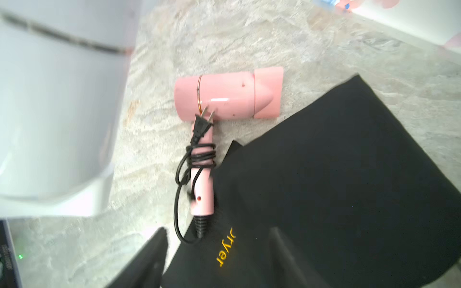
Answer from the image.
can u tell if the black pouch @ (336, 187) is left or right of gripper
Reply in plain English. Should be right.
Follow the gripper's pointing line: does it get within 3.5 centimeters of the pink dryer? Reply YES or NO. NO
How much further along its pointing direction must the tool tip go to reach the level of the black pouch? A rough figure will do. Reply in plain English. The black pouch is 10 centimeters ahead.
